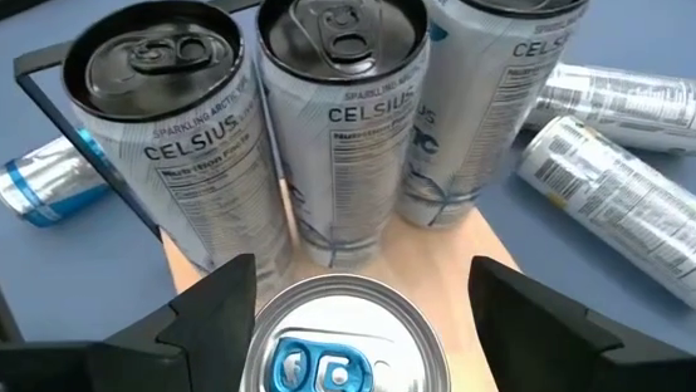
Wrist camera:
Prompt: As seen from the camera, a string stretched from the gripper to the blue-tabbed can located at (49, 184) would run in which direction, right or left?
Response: Left

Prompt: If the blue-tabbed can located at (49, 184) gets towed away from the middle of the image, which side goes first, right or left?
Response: Left

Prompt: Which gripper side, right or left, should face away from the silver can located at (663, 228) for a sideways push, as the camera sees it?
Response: Left

